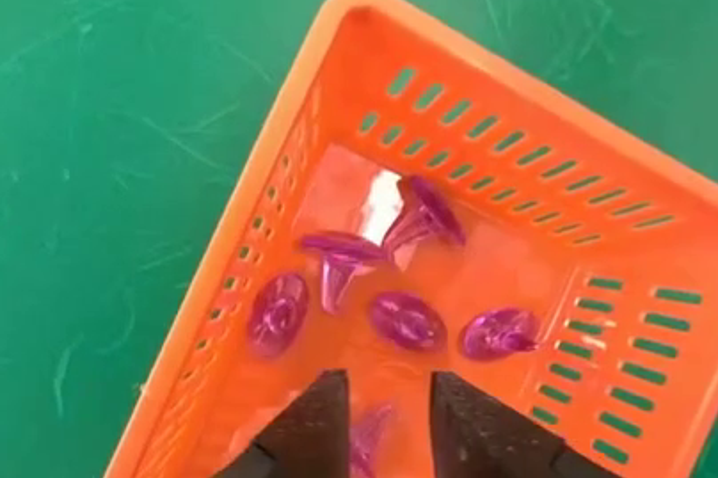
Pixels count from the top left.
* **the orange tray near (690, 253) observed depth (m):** 0.137
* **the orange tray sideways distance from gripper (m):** right by 0.074
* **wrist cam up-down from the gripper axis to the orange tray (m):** up by 0.018
